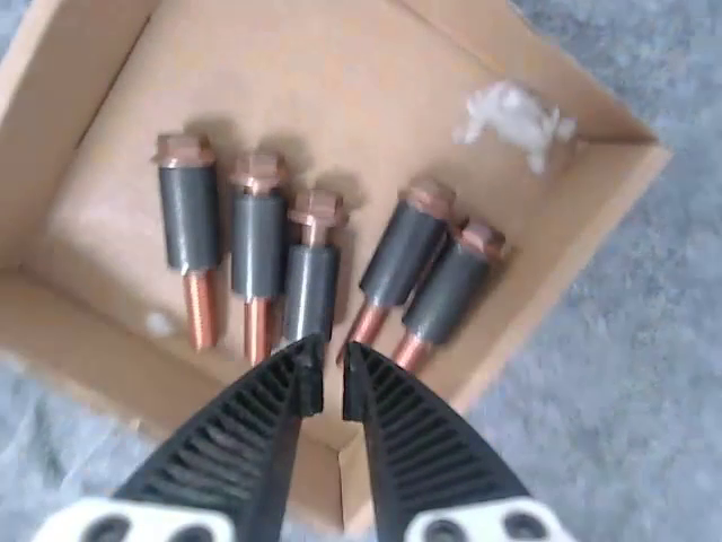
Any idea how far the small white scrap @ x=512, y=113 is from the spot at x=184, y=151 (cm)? Measured in 3D, the distance from the small white scrap @ x=512, y=113 to the spot at x=184, y=151 is 10.5cm.
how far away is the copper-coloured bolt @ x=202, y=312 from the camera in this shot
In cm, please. In this image, the depth of the copper-coloured bolt @ x=202, y=312 is roughly 17.8cm.
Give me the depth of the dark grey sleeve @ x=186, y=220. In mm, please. In camera coordinates, the dark grey sleeve @ x=186, y=220 has a depth of 165mm.
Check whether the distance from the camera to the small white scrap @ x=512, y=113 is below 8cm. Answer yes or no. No.
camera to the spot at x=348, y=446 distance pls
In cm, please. In this image, the depth of the spot at x=348, y=446 is roughly 19.7cm.
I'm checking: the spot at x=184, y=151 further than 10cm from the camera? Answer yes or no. Yes.
